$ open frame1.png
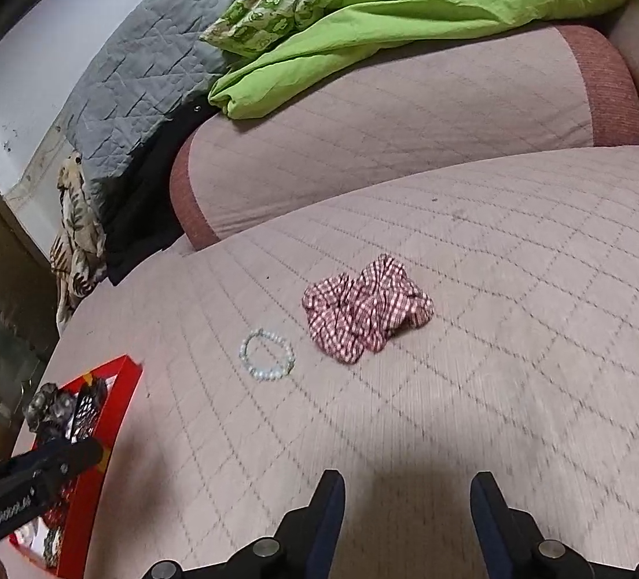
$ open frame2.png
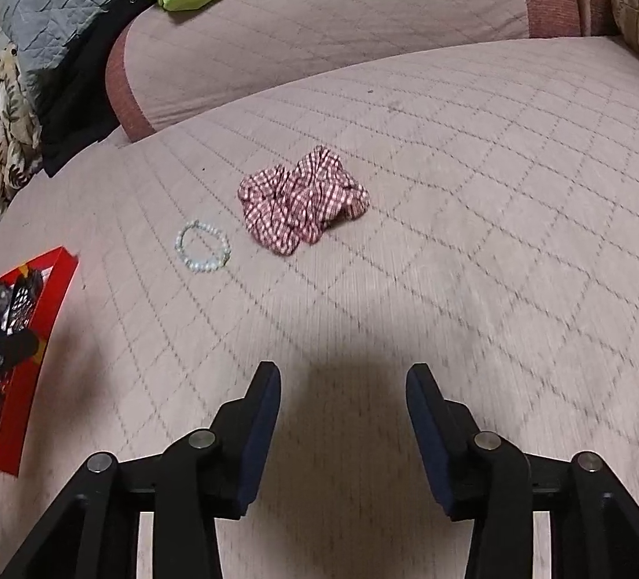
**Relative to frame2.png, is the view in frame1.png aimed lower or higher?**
higher

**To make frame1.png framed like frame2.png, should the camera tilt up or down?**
down

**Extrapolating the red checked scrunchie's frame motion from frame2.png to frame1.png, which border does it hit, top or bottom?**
bottom

